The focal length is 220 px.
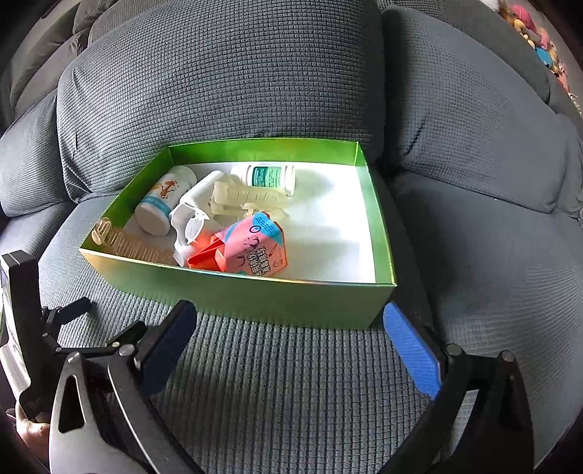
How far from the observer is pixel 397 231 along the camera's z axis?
262mm

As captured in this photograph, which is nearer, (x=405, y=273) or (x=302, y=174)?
(x=405, y=273)

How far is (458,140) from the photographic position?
0.932ft

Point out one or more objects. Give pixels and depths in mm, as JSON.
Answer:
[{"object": "amber comb", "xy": [134, 246], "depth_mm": 190}, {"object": "pink carton", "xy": [254, 248], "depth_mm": 173}, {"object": "teal label", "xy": [267, 177], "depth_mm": 265}, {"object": "green box", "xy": [254, 291], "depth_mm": 135}]

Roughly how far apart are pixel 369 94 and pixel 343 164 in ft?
0.382

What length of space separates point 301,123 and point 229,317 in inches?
9.50

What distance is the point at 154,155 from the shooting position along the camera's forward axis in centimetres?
28.5

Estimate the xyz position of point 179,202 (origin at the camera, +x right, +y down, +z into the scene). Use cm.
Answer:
(-13.9, -4.4, 24.8)

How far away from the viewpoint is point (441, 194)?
317 mm

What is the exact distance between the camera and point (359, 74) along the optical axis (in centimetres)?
23.3

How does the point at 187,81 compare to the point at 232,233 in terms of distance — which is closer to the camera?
the point at 232,233

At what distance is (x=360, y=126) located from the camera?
27.8cm

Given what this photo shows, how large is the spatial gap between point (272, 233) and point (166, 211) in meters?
0.142

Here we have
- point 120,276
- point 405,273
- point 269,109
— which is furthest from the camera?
point 269,109

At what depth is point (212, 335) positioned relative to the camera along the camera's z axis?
0.170m

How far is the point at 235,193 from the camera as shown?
0.231 meters

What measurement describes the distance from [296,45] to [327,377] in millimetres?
350

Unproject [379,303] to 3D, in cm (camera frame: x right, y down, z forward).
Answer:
(5.6, 4.3, 13.2)
